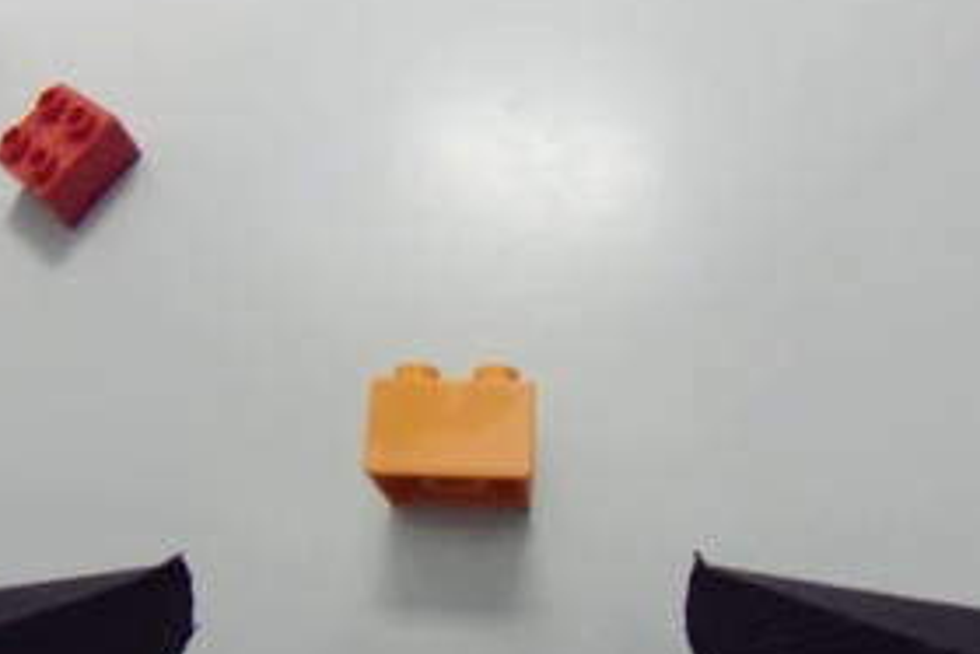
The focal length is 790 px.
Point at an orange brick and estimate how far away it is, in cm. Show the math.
Location: (449, 424)
Opposite edges: (369, 433), (530, 437)
Span in pixels = √((530 - 369)² + (437 - 433)²) = 161 px
Real span ≈ 3.0 cm
Depth = focal length · real span / span in pixels = 790 · 3.0 / 161 = 14.7 cm
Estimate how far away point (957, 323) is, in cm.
17.4
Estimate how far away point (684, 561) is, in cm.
16.4
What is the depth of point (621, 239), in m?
0.19
